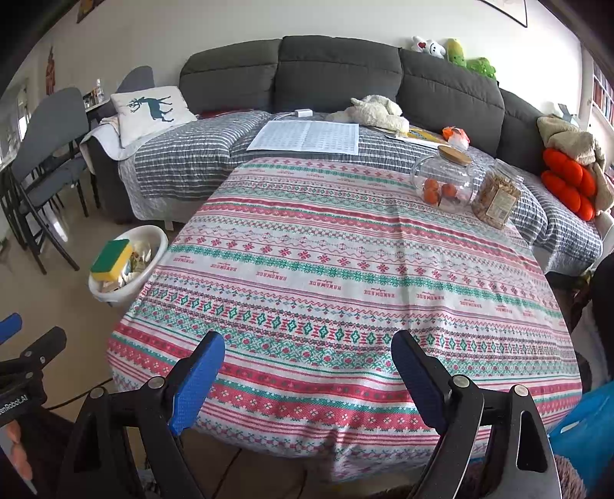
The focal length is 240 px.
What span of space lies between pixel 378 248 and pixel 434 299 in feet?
0.394

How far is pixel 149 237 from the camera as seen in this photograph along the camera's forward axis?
1.322ft

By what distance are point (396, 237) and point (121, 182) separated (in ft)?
3.346

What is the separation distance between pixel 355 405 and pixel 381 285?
164mm

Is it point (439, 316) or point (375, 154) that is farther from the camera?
point (375, 154)

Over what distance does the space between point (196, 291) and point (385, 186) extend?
0.443 meters

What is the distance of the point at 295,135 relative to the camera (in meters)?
0.592

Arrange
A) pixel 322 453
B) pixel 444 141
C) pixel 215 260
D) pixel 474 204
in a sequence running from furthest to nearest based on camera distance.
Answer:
pixel 444 141 → pixel 474 204 → pixel 215 260 → pixel 322 453

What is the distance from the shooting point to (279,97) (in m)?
0.880

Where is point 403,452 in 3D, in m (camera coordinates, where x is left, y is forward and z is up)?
(-0.089, 0.161, -0.173)

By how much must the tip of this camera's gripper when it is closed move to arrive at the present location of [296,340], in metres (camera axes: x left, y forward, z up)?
(0.015, 0.119, -0.039)

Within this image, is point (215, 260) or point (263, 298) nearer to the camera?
point (263, 298)

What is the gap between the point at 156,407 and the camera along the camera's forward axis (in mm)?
56

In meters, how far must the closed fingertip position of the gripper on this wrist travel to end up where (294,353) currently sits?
0.119

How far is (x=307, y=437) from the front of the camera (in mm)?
174

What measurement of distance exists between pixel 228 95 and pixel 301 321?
1136 mm

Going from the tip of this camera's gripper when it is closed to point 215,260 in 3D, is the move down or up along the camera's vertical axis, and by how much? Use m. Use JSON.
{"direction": "up", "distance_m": 0.050}

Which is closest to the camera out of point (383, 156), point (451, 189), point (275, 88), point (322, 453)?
point (322, 453)

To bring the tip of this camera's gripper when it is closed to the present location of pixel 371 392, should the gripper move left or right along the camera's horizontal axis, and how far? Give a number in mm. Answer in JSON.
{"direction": "right", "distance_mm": 59}

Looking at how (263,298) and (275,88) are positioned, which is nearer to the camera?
(263,298)

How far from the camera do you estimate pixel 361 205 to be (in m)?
0.442

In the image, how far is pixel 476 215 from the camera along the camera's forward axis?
45.0cm

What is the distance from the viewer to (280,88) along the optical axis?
85.3 cm

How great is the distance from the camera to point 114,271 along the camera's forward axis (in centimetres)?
30.6

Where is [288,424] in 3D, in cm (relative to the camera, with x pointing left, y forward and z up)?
(1.9, 17.9, -13.8)

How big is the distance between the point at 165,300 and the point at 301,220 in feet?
0.824

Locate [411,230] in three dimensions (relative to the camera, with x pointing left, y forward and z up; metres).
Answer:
(-0.181, 0.385, 0.069)
